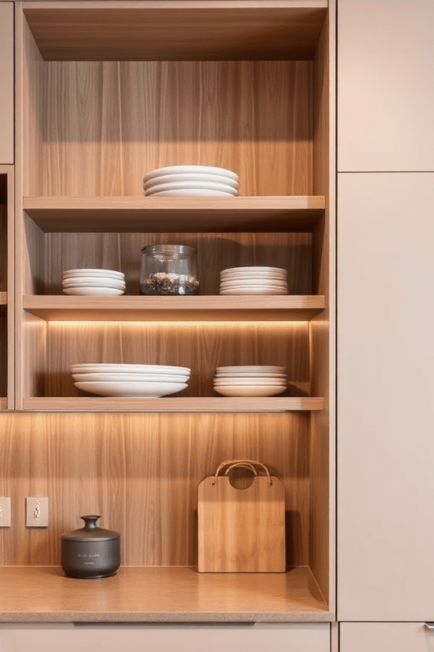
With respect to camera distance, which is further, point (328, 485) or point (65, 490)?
point (65, 490)

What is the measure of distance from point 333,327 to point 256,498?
0.64 meters

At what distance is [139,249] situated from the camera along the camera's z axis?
286 centimetres

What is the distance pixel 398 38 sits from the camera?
96.2 inches

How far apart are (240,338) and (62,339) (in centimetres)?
57

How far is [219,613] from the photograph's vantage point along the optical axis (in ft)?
7.27

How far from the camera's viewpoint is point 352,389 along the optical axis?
2.36 metres

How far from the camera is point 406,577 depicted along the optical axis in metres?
2.31

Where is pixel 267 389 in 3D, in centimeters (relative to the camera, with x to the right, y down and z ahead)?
(14, 18, 253)

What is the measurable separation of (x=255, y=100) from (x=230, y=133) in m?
0.13

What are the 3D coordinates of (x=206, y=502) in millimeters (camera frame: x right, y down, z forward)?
(-33, 540, 2675)

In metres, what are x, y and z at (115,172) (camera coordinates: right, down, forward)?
(-0.32, -0.48, 2.84)

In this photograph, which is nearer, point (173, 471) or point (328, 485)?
point (328, 485)

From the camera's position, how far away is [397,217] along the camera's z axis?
240 centimetres

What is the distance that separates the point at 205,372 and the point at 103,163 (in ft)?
2.40

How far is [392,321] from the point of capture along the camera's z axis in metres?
2.38

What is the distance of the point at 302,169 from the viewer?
284 centimetres

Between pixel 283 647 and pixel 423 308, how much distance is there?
3.17 feet

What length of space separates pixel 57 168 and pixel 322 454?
1.23 meters

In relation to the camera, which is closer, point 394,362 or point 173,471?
point 394,362

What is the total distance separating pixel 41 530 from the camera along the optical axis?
2771 millimetres
